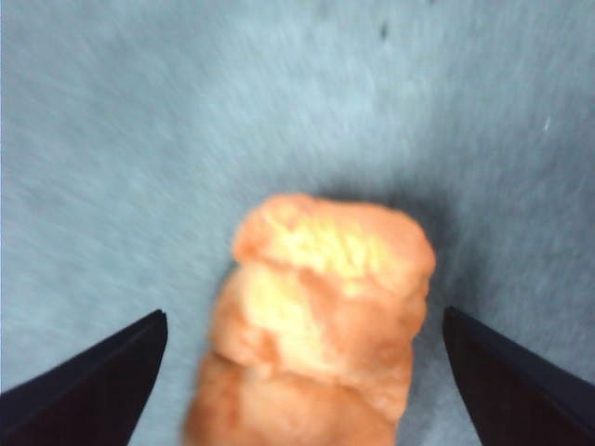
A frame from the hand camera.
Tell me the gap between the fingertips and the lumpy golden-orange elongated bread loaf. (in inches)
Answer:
About 0.8 inches
